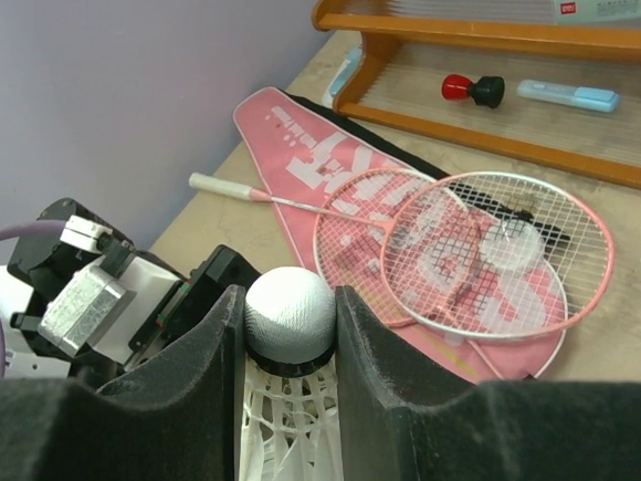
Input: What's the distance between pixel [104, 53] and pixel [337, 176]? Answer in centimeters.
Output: about 40.2 centimetres
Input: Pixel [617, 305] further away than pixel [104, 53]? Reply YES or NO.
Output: NO
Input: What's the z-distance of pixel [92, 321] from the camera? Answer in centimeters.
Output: about 23.8 centimetres
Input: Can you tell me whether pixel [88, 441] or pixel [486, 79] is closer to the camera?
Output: pixel [88, 441]
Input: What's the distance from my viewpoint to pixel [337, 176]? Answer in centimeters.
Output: about 70.9 centimetres
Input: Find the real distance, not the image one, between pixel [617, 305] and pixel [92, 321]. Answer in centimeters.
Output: about 46.6 centimetres
